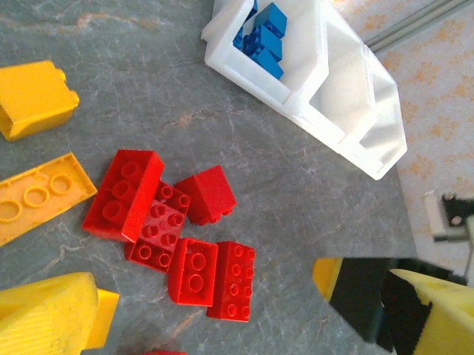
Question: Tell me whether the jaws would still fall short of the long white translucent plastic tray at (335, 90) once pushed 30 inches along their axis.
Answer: no

